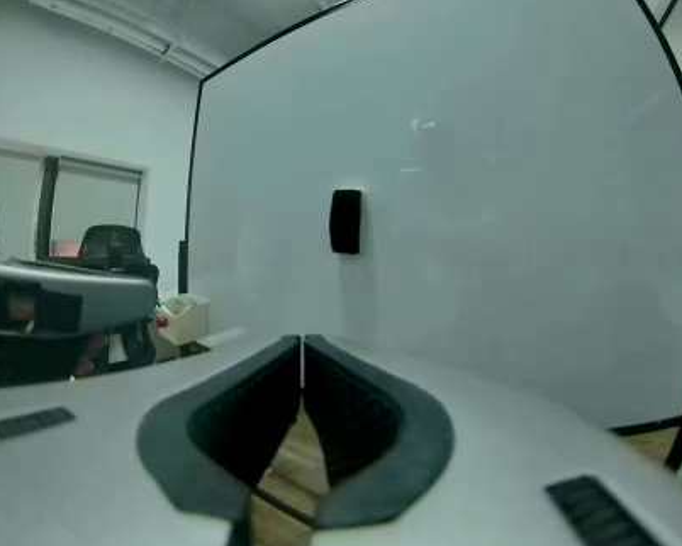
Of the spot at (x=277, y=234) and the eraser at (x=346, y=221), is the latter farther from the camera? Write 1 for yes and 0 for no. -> 0
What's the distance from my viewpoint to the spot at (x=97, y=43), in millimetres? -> It's roughly 976 millimetres from the lens.
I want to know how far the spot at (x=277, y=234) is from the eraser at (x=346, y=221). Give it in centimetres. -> Somewhere around 18.1 centimetres.
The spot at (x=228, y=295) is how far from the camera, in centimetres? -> It's about 62.1 centimetres away.
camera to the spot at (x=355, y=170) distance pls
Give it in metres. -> Roughly 0.443 metres from the viewpoint.
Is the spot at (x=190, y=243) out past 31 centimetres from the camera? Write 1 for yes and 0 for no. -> 1
